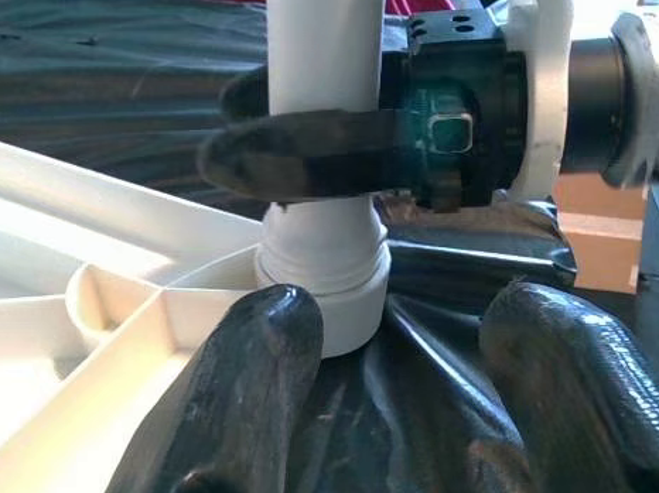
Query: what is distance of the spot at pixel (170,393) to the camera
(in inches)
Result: I'd estimate 2.7 inches.
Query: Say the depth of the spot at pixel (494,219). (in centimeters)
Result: Estimated at 28.7 centimeters.
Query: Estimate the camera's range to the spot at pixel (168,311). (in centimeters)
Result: It's 20.4 centimeters away.
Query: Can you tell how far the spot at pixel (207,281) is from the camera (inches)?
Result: It's roughly 8.4 inches from the lens.
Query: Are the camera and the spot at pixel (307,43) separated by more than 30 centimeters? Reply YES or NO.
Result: NO.
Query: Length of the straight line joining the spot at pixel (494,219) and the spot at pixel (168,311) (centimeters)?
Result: I'd say 16.7 centimeters.
